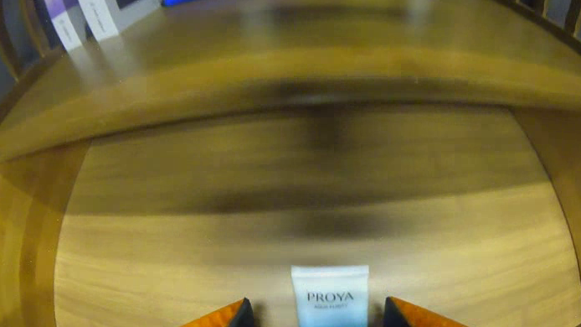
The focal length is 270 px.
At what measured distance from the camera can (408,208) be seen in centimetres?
18.2

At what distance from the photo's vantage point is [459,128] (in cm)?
21.9

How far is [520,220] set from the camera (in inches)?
6.16

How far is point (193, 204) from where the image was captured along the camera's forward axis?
207mm

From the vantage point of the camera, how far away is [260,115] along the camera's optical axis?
0.259 m

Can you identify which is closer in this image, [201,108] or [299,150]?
[201,108]

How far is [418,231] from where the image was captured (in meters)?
0.169

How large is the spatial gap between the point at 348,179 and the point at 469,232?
103mm

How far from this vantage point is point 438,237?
164 mm

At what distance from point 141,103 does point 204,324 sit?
0.117 metres

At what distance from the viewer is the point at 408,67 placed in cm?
9.4

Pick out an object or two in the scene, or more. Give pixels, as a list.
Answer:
- wooden drawer (23, 253)

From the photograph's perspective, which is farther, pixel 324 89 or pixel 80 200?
pixel 80 200

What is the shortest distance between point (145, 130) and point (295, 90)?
0.239 metres

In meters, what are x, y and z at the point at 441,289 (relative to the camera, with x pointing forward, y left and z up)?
(0.140, -0.098, -0.093)

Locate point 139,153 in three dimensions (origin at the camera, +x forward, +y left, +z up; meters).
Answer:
(0.251, 0.155, 0.016)

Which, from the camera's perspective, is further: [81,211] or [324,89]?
[81,211]

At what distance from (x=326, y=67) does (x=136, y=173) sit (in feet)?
0.716
